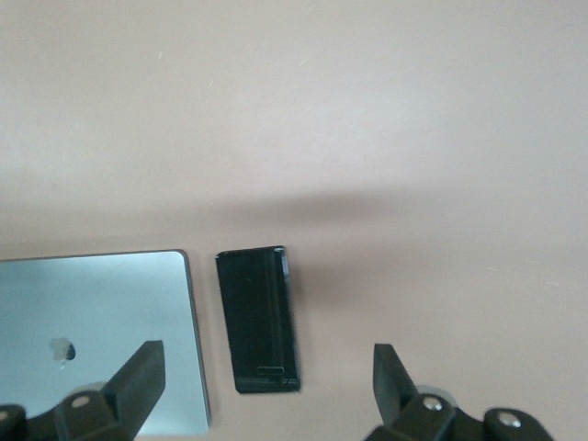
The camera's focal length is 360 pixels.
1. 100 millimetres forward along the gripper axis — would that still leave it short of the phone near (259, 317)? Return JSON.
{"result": true}
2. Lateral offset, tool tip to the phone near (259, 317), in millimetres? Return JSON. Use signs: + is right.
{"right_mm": -25}
